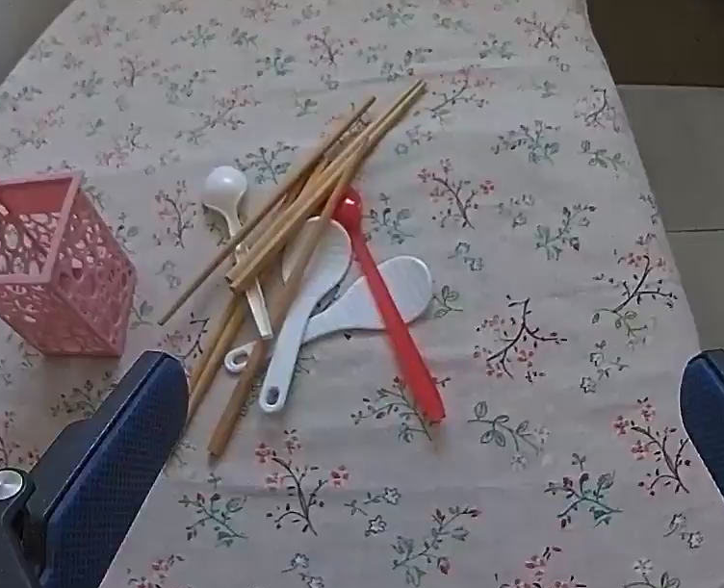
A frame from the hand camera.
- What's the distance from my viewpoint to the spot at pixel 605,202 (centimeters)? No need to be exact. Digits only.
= 38
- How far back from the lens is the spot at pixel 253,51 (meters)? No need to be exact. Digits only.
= 0.52
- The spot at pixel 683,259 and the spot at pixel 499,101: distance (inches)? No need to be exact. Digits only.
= 17
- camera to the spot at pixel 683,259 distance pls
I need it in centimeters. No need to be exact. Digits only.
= 70
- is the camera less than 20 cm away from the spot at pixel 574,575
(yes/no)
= No
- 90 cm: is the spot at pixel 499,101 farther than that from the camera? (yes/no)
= No
